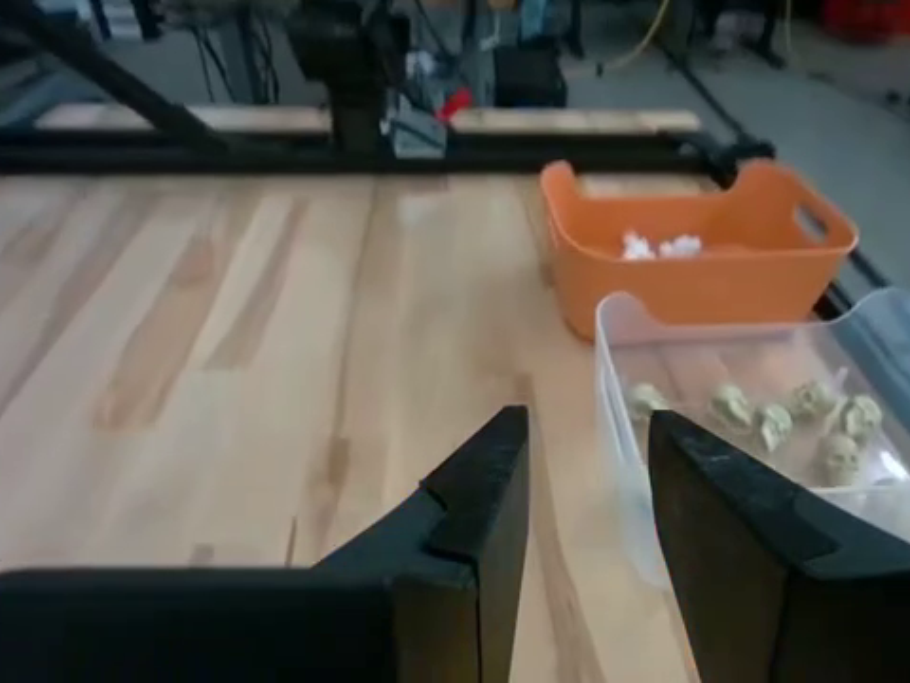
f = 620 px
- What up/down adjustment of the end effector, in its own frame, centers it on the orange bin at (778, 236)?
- 39 mm down
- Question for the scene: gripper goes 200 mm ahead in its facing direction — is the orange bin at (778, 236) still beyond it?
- yes
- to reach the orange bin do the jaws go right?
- yes
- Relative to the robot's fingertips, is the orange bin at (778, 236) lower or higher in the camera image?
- higher
